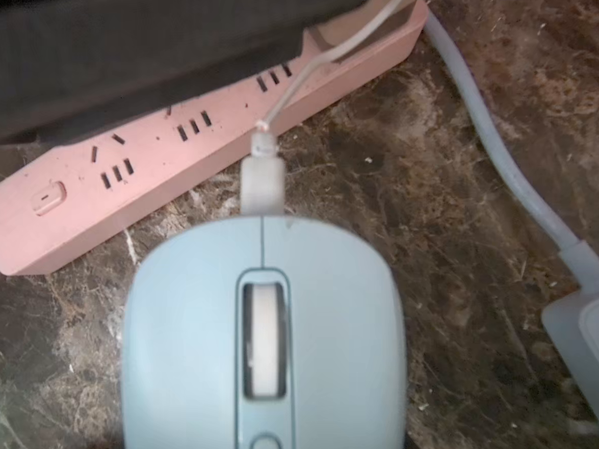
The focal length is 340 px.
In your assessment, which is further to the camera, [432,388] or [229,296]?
[432,388]

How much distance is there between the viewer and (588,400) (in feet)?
0.505

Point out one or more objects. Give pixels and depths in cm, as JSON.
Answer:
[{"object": "half-hidden blue mouse", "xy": [262, 381], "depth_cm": 6.3}]

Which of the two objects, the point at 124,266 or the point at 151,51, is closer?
the point at 151,51

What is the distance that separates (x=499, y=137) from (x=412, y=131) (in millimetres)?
38

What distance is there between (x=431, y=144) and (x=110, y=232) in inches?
6.60

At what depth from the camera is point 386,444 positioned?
0.068 meters

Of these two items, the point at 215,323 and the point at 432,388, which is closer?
the point at 215,323

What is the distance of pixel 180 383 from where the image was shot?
6.2 centimetres

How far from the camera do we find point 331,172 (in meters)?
0.178

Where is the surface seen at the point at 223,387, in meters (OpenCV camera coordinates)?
(-0.015, 0.028, 0.062)

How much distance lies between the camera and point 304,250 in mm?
69

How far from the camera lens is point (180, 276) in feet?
0.217

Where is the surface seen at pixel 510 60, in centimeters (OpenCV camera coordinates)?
(10.2, -7.5, 18.3)

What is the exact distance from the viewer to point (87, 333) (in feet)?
0.565

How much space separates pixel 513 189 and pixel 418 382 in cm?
9.2

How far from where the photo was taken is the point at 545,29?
7.25 inches

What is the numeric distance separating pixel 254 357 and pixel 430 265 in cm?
12.6
